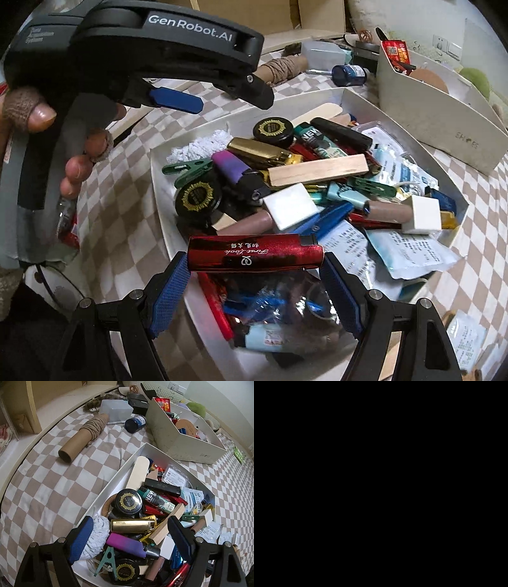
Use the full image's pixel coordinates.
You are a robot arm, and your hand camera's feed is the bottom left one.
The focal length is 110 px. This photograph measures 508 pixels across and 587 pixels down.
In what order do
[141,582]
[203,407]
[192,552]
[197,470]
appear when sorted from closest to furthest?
[192,552], [141,582], [197,470], [203,407]

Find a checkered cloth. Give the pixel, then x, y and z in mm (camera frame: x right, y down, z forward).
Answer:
(46, 490), at (-165, 12, 183)

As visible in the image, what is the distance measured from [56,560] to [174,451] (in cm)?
34.8

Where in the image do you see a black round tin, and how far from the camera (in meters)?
(129,501), 0.182 meters

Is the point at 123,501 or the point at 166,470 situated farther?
the point at 166,470

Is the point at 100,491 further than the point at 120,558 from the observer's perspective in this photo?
Yes

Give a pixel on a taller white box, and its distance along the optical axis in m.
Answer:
(180, 440), 0.257 m

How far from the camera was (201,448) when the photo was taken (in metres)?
0.29

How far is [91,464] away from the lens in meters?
0.24

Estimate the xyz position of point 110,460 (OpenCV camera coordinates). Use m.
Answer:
(-0.040, -0.057, 0.263)

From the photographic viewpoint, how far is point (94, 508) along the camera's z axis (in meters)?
0.17

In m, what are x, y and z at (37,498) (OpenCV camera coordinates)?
(-0.182, 0.028, 0.170)

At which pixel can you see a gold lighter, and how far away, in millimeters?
[133, 526], 159 millimeters

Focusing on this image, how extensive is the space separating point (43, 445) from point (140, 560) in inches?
13.89

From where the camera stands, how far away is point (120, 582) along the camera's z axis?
4.48 inches

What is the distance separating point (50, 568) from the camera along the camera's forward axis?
0.12m

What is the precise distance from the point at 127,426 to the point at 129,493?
25.0 centimetres

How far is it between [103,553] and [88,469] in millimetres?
172

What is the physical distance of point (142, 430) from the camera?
0.37 meters

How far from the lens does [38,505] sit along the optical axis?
0.17 metres

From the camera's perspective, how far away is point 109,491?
20.0cm

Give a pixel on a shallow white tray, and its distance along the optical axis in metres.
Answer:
(119, 474), 0.208 metres

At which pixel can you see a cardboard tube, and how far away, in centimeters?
(83, 436), 23.1 centimeters
